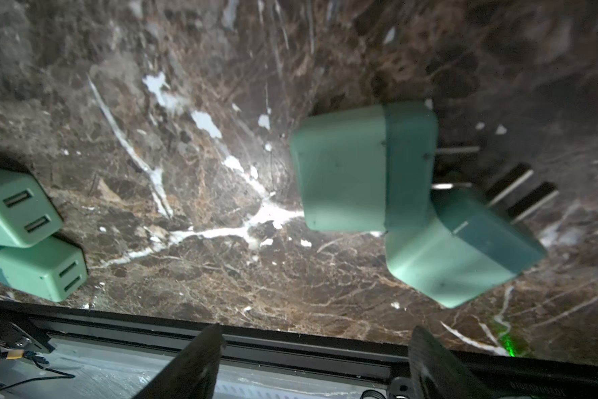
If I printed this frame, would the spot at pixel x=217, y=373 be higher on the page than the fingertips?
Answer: Nope
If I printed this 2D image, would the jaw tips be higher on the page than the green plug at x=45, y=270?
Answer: Nope
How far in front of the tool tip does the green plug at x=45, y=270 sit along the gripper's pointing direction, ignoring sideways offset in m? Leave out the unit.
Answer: 0.053
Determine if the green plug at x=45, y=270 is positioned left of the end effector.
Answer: Yep
